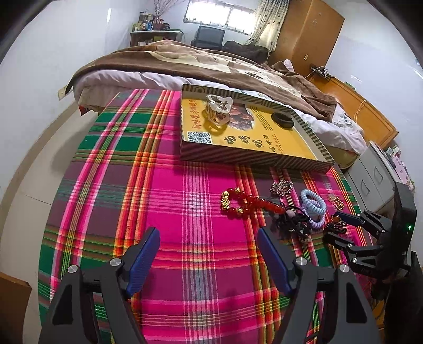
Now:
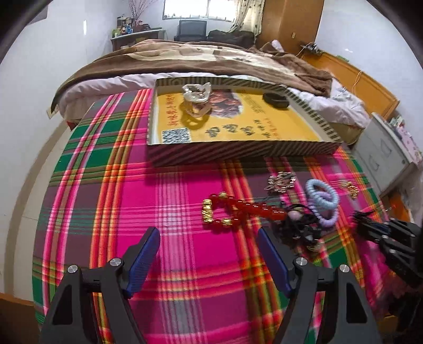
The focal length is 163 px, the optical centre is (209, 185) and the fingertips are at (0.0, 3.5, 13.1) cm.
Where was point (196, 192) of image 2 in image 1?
[215, 185]
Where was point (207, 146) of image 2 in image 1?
[227, 150]
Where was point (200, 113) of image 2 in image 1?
[220, 122]
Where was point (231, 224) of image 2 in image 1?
[243, 213]
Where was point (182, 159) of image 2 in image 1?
[205, 158]
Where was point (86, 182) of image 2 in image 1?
[116, 163]
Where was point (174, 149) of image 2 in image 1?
[203, 148]
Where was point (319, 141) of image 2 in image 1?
[315, 160]
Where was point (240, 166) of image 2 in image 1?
[250, 170]
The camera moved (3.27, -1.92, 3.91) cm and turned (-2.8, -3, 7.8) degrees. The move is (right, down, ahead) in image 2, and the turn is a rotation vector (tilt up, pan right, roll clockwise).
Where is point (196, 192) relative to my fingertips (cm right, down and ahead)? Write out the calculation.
Same point in image 1: (215, 185)
Lens distortion: small
Without the rotation = (215, 185) rotated by (2.8, 3, -7.8) degrees = (223, 176)
Disparity in x = 223 − 196 = 27 px
Pixels from centre = 223 − 209 = 14 px
Depth = (focal length × move right − pixels from centre × move ahead) / disparity = (163 × 3.27 − 14 × 3.91) / 27 = (533.01 − 54.74) / 27 = 478.27 / 27 = 17.7 cm
Right of the camera = (x − centre x) × depth / focal length = (196 − 209) × 17.7 / 163 = -1.4 cm
Down from the camera = (y − centre y) × depth / focal length = (192 − 185) × 17.7 / 163 = 0.8 cm
From the fingertips = (right, down, depth) − fingertips = (-1.4, 0.8, 17.7) − (0.0, 3.5, 13.1) = (-1.4, -2.7, 4.6) cm
Would closing now pinch that exact spot? no
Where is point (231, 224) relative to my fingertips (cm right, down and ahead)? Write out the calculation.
Same point in image 1: (243, 213)
Lens distortion: small
Without the rotation = (243, 213) rotated by (2.8, 3, -7.8) degrees = (255, 200)
Disparity in x = 255 − 231 = 24 px
Pixels from centre = 255 − 209 = 46 px
Depth = (focal length × move right − pixels from centre × move ahead) / disparity = (163 × 3.27 − 46 × 3.91) / 24 = (533.01 − 179.86) / 24 = 353.15 / 24 = 14.7 cm
Right of the camera ≈ 2.0 cm
Down from the camera ≈ 3.7 cm
From the fingertips = (right, down, depth) − fingertips = (2.0, 3.7, 14.7) − (0.0, 3.5, 13.1) = (2.0, 0.2, 1.6) cm
Would closing now pinch that exact spot? no
